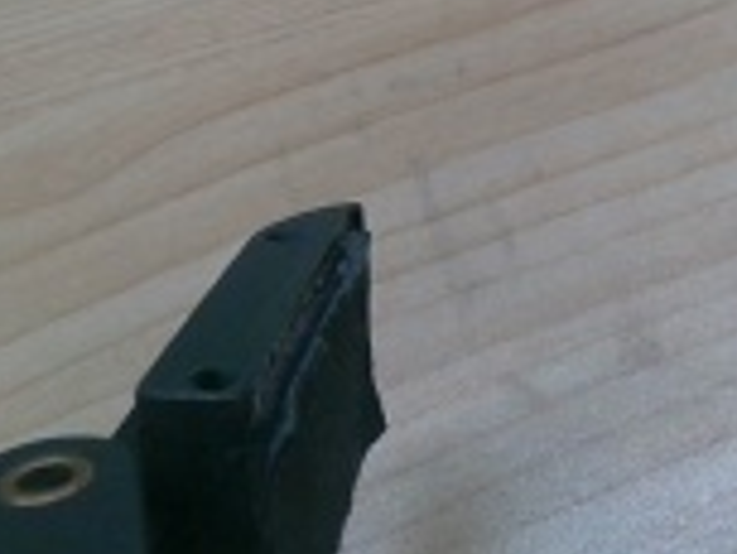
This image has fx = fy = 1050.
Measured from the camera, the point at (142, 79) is 17.2 cm away.
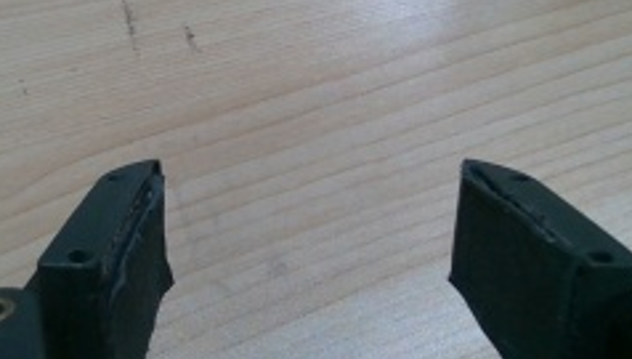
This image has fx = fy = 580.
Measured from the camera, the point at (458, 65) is 20.9 cm away.
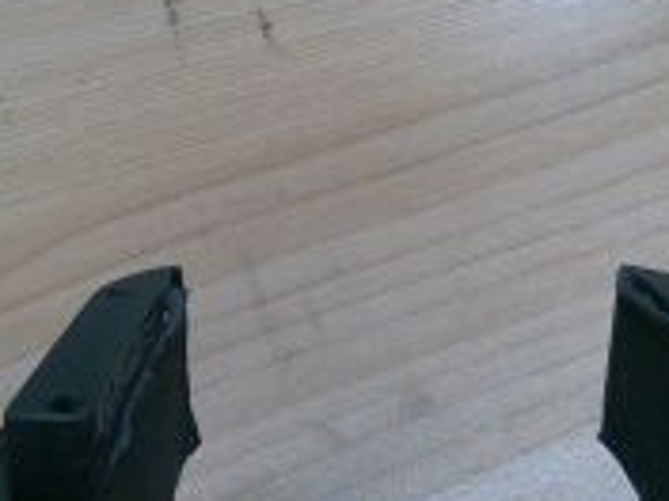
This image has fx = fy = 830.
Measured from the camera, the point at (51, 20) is 20.2 cm away.
